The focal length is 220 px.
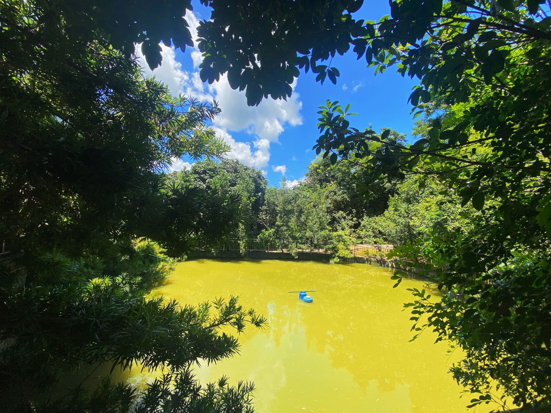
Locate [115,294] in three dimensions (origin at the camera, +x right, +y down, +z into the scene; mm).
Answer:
(-866, 475, 1214)

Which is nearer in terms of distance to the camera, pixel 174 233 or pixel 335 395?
pixel 174 233

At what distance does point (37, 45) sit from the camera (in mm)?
817

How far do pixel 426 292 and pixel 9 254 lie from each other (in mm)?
8957

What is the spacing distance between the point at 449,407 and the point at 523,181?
10.2ft

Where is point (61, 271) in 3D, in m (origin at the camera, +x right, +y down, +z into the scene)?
(-1.23, 0.38, 1.30)

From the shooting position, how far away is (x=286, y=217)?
11.4m

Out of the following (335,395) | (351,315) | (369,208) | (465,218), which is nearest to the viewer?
(465,218)

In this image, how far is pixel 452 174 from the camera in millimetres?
1052

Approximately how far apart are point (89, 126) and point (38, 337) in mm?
853

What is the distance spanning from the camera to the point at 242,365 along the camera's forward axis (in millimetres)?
3332

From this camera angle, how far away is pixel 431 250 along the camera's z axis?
1165 mm

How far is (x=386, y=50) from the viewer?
1078 millimetres

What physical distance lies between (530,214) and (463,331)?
1.57 feet

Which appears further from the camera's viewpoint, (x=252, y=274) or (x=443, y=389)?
(x=252, y=274)

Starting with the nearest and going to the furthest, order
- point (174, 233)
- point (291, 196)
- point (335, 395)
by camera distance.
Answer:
point (174, 233) → point (335, 395) → point (291, 196)

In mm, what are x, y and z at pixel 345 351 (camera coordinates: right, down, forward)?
(1176, 2431, 3764)

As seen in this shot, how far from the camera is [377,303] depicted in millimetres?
5828

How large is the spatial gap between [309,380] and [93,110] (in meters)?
3.75

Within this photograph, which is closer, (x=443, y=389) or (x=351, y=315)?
(x=443, y=389)

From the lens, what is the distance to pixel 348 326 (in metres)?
4.59

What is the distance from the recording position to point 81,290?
120 centimetres

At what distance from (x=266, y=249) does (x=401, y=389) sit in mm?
9089
